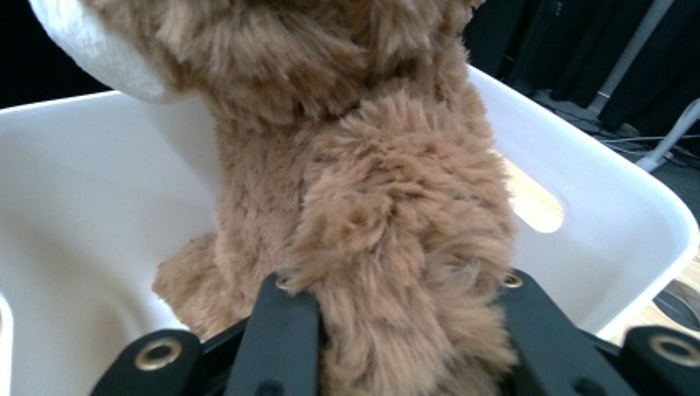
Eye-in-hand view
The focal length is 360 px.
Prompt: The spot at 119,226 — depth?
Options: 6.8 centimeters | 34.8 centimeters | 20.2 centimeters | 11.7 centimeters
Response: 20.2 centimeters

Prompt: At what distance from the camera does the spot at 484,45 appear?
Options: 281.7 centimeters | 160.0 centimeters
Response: 160.0 centimeters

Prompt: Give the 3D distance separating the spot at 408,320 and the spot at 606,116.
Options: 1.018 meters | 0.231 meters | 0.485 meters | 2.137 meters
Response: 2.137 meters

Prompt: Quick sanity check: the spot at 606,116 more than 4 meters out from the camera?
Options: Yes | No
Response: No

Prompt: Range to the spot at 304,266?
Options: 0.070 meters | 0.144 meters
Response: 0.070 meters

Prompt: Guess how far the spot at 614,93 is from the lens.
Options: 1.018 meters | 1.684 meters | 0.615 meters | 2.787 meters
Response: 1.684 meters

